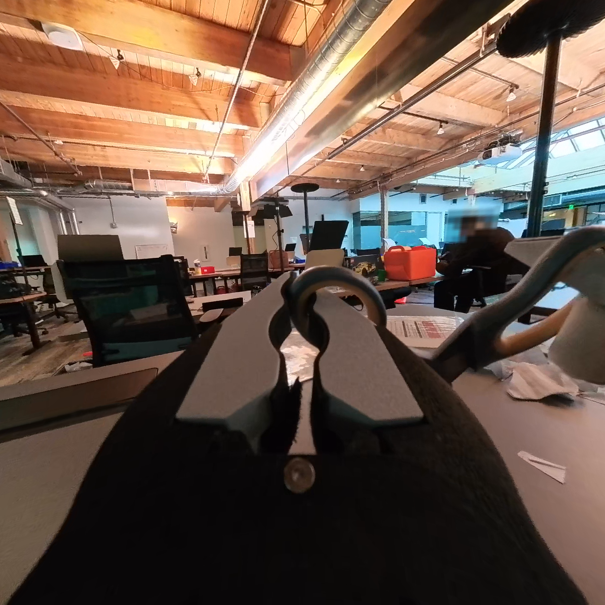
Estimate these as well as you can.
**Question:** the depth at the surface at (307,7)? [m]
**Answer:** around 2.59 meters

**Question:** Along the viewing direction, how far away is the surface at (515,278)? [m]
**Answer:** around 2.11 meters

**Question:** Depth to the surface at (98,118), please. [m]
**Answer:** around 4.23 meters

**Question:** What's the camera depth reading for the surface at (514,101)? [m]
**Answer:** around 4.65 meters

